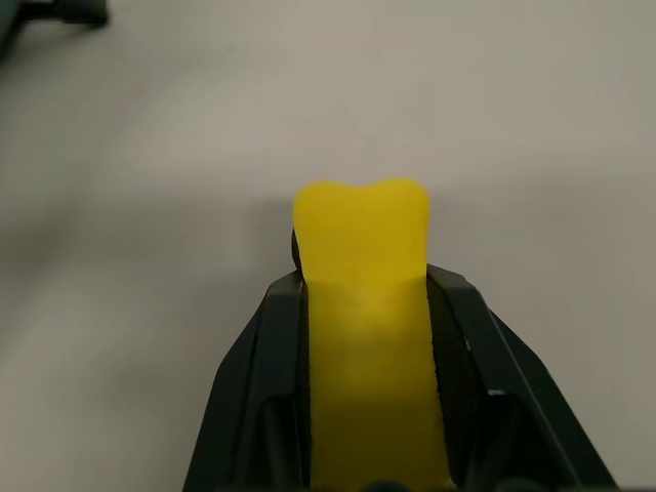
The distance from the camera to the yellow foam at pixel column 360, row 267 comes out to 9 centimeters.
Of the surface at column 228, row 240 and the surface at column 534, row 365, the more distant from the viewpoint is the surface at column 228, row 240.
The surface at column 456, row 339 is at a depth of 7 centimeters.
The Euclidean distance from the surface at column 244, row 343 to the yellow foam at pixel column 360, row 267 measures 3 centimeters.
